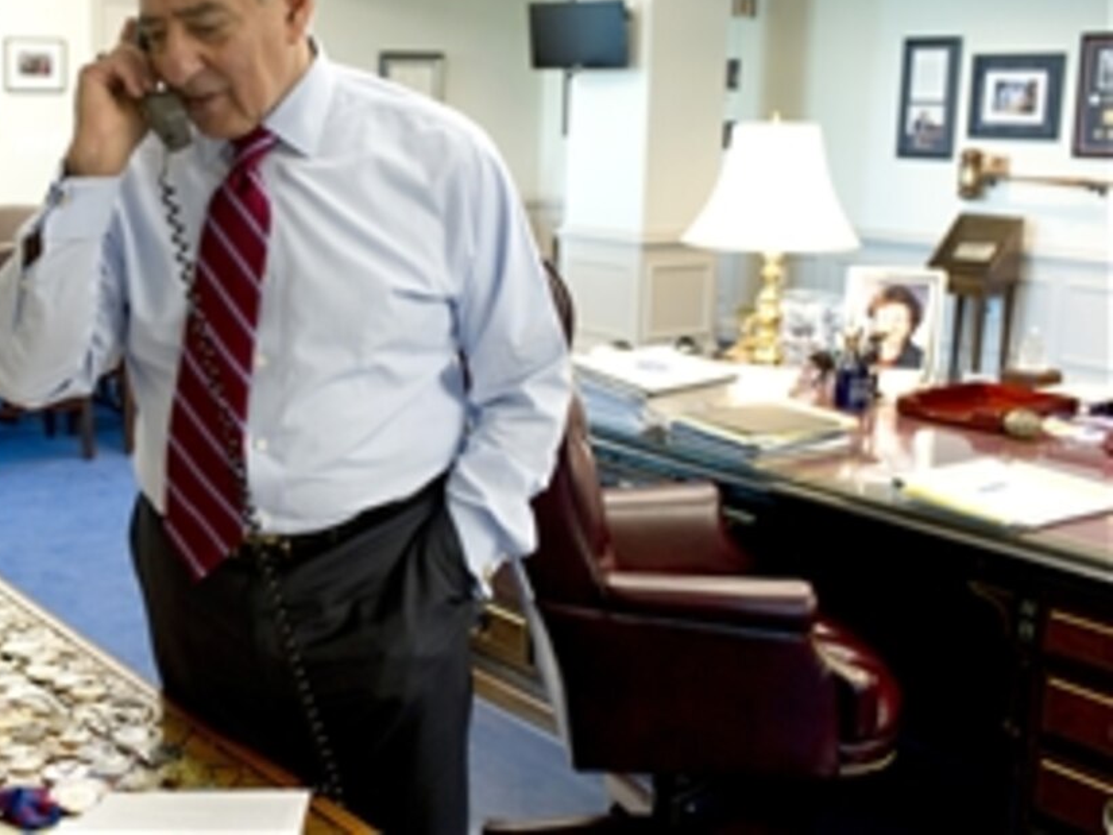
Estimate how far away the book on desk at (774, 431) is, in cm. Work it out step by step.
Edges: (667, 426), (858, 426)
Actual size: about 37.3 cm
Size in the image = 858 - 667 = 191 px
Focal length: about 1380 px
Depth = focal length * actual size / size in the image = 1380 * 37.3 / 191 = 269.5 cm
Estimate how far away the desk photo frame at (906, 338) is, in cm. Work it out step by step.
Edges: (893, 266), (893, 396)
Actual size: about 30.9 cm
Size in the image = 396 - 266 = 130 px
Depth = focal length * actual size / size in the image = 1380 * 30.9 / 130 = 328.0 cm
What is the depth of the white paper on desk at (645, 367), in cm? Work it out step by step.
Edges: (580, 371), (736, 369)
Actual size: about 34.5 cm
Size in the image = sqrt((736 - 580)^2 + (371 - 369)^2) = 156 px
Depth = focal length * actual size / size in the image = 1380 * 34.5 / 156 = 305.2 cm
